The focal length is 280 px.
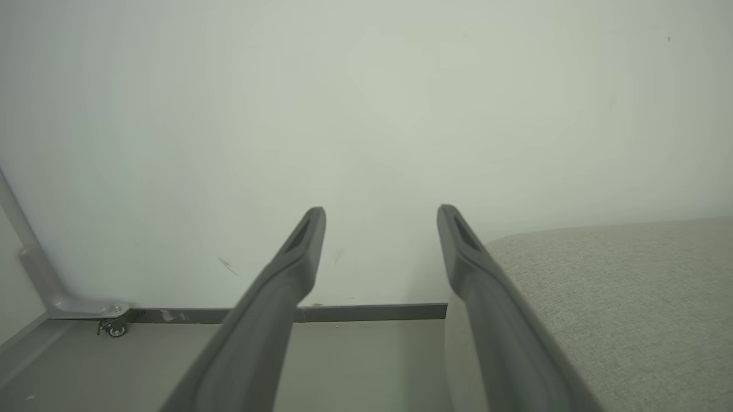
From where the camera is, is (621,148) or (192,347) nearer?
(621,148)

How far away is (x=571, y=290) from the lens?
0.27 m

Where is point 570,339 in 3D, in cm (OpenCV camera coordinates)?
(16.9, 9.1, 23.1)

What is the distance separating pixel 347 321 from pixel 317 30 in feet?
2.09

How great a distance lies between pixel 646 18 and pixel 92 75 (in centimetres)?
97.1

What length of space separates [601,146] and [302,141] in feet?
1.82

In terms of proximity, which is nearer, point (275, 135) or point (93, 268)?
point (275, 135)

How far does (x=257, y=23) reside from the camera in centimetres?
46.4

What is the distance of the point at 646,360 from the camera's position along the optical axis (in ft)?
0.64

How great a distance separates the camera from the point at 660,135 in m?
0.49

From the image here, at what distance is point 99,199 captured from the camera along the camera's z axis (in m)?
0.63

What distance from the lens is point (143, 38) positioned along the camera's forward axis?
484 mm

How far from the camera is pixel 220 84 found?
510 millimetres

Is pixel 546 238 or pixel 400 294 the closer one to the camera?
pixel 546 238

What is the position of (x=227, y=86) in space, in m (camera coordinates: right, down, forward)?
(-0.253, -0.261, 0.510)

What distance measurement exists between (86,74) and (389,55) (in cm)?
57.9

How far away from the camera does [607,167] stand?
1.723ft

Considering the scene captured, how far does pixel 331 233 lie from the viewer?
0.63 metres

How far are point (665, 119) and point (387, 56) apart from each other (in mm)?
503

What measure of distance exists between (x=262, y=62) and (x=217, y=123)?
0.15 m

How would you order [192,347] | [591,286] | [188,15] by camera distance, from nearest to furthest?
[591,286]
[188,15]
[192,347]

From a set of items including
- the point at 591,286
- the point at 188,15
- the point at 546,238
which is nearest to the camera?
the point at 591,286

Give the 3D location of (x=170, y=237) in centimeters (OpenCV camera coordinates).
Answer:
(-45.9, 1.8, 65.9)
